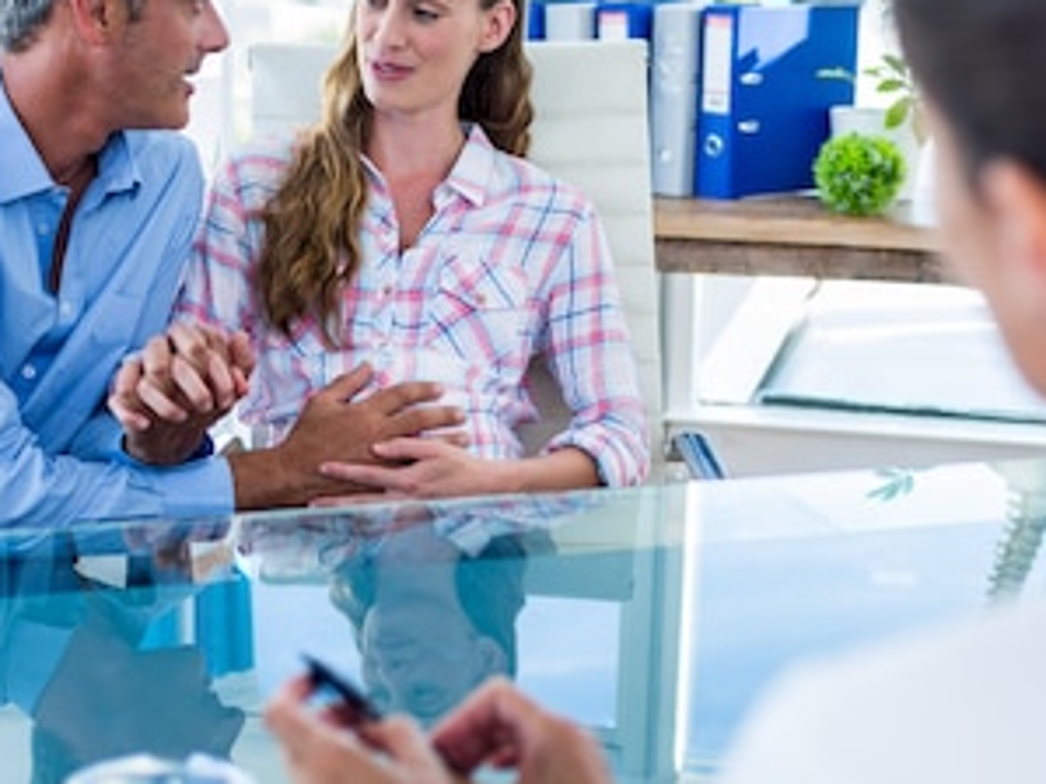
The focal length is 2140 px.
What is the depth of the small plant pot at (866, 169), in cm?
364.6
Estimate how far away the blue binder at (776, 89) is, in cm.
378.9
